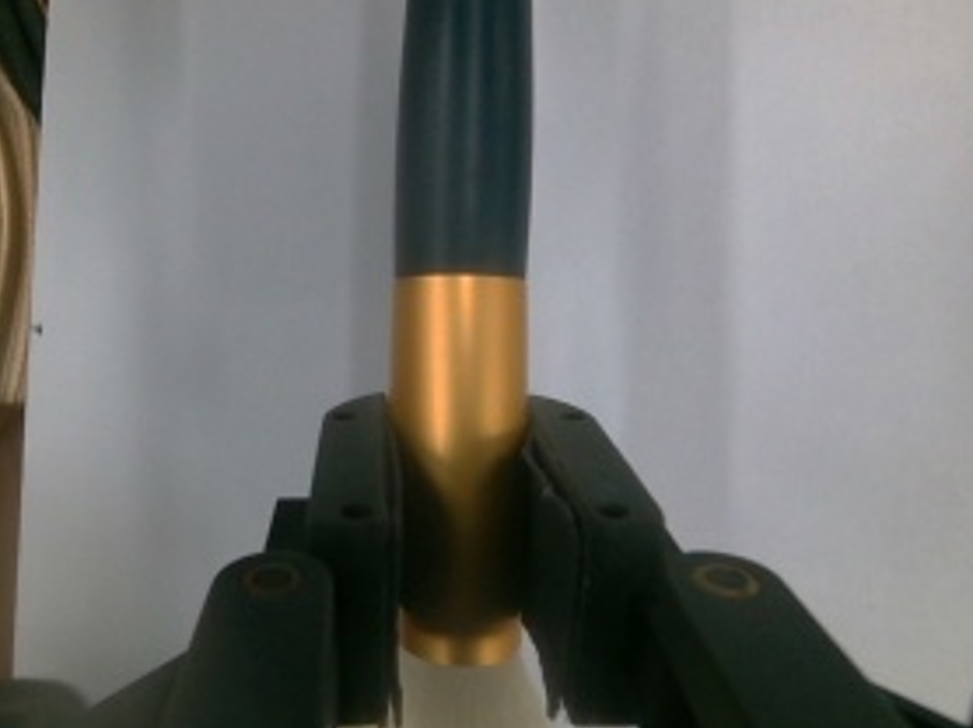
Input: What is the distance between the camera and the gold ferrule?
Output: 0.078 meters
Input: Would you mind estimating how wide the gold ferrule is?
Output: 0.013 meters
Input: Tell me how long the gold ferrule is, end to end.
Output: 0.044 meters
